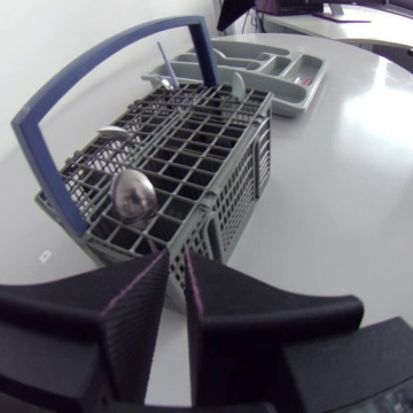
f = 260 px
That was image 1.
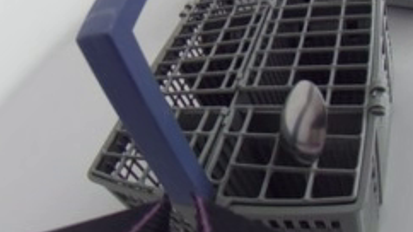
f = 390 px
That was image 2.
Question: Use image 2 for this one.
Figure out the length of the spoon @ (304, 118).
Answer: around 3 centimeters

